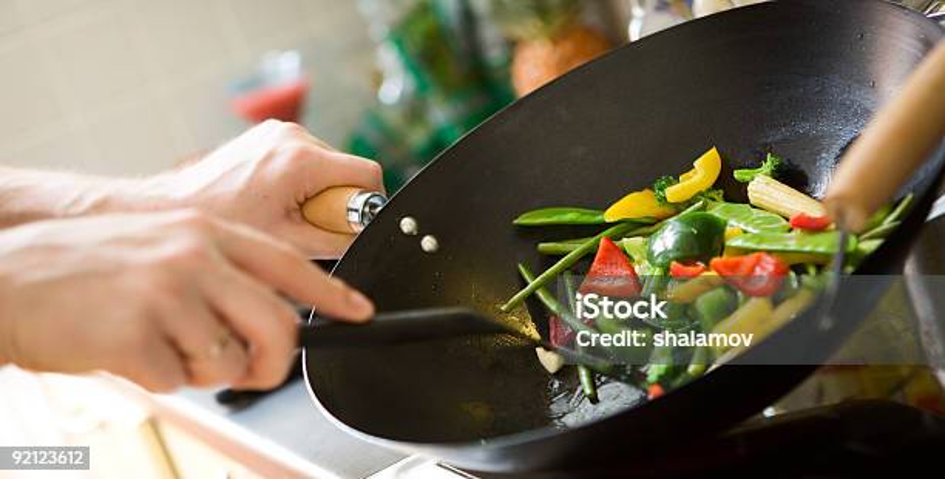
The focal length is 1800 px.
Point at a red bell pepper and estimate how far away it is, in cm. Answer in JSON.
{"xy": [752, 272], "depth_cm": 91.4}
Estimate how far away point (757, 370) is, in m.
0.800
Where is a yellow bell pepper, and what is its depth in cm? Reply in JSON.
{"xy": [638, 207], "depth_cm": 102.2}
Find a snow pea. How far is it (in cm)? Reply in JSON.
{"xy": [792, 243], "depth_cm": 91.7}
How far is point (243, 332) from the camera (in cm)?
78.6
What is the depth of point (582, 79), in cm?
106.5
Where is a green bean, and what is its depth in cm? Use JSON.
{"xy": [584, 251], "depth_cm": 102.0}
